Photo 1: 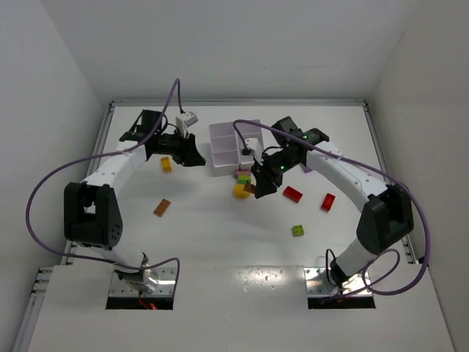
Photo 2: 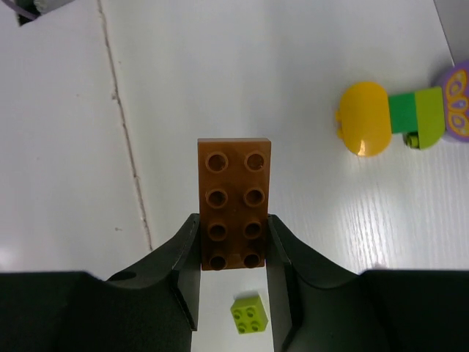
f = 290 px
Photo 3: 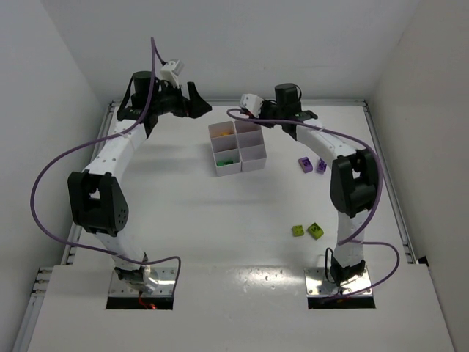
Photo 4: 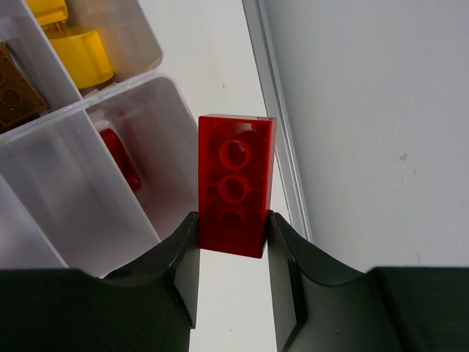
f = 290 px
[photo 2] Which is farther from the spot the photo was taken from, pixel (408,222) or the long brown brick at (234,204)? pixel (408,222)
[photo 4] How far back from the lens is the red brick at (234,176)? about 4.9 inches
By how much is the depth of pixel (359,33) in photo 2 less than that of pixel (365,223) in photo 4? 5.8 inches
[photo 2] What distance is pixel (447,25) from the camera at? about 9.3 inches
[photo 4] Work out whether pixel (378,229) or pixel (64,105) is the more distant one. pixel (378,229)
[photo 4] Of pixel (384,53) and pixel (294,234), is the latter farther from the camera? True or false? false
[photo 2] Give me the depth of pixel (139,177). about 13.9 inches
